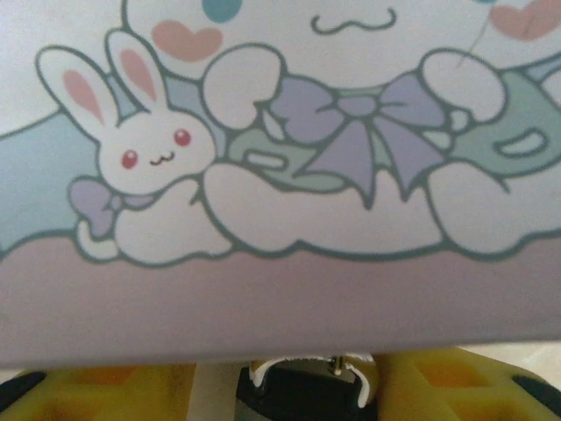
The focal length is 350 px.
Q: Along the viewing direction, how far away is point (496, 368)? Measure in cm. Number only.
A: 6.7
Q: Depth to point (220, 375), please. Measure in cm. Number only.
A: 11.0
Q: Point (168, 407) or point (209, 381): which one is nearer the camera?
A: point (168, 407)
